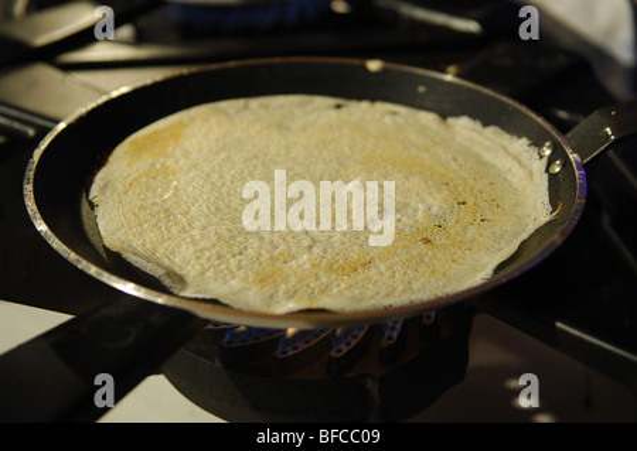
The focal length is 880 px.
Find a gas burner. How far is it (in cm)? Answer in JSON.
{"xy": [324, 368], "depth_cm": 40.9}
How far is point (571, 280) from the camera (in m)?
0.419
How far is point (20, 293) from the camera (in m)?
0.399
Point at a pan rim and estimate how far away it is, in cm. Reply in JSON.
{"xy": [303, 315], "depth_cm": 33.4}
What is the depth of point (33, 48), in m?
0.586
